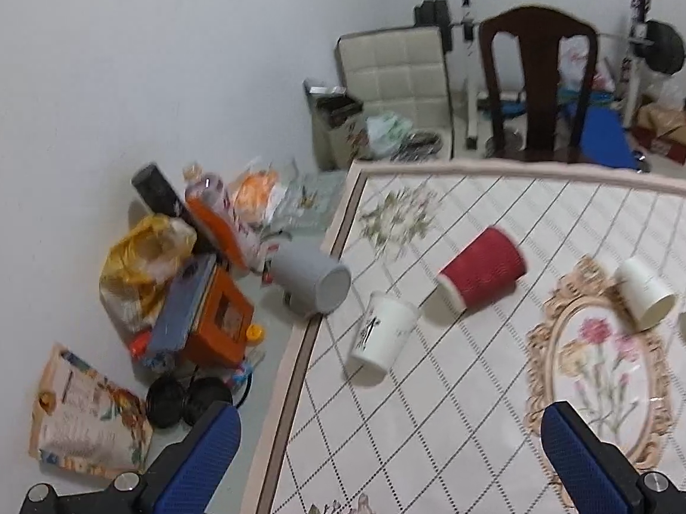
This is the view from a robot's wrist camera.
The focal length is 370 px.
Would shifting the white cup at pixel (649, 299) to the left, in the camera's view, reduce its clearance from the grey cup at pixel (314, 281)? Yes.
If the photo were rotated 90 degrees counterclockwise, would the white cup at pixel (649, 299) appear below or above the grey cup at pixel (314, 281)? Above.
